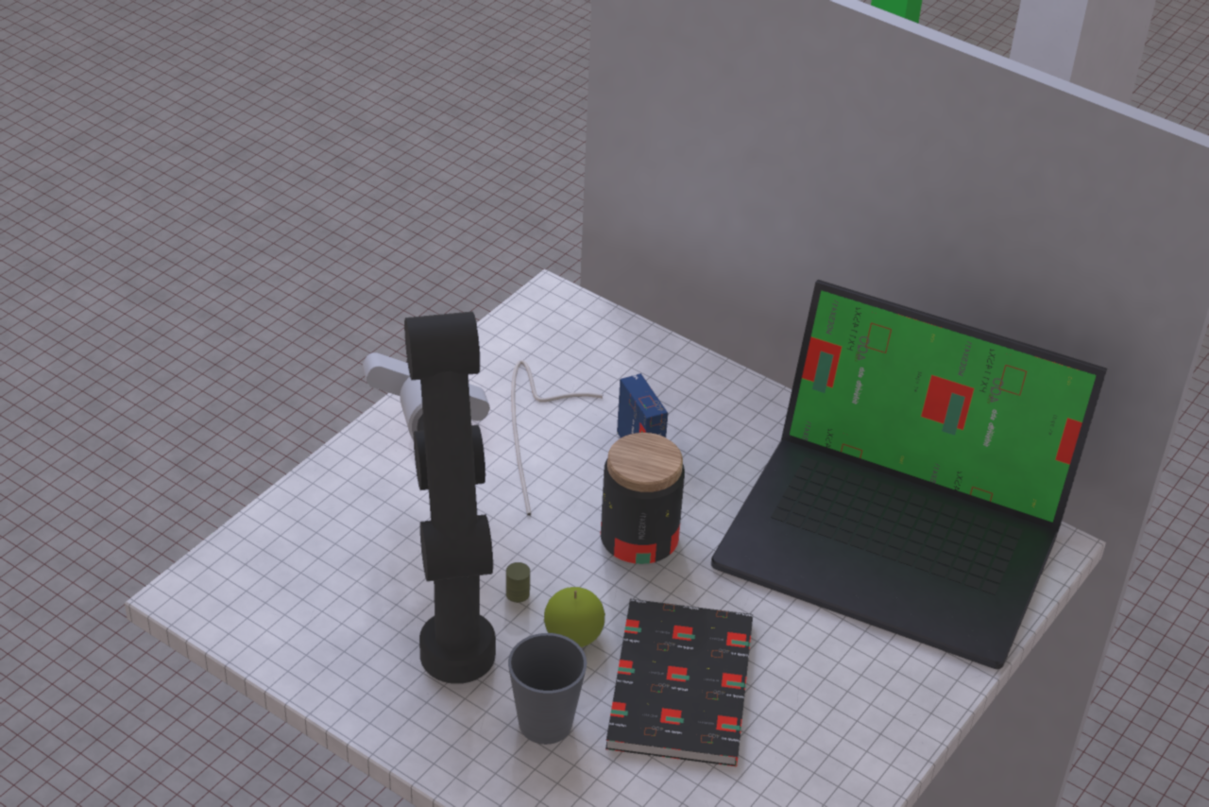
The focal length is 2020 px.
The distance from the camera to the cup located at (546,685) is 2.06 m.
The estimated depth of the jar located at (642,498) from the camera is 2.16 m.
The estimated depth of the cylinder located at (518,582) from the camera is 2.16 m.
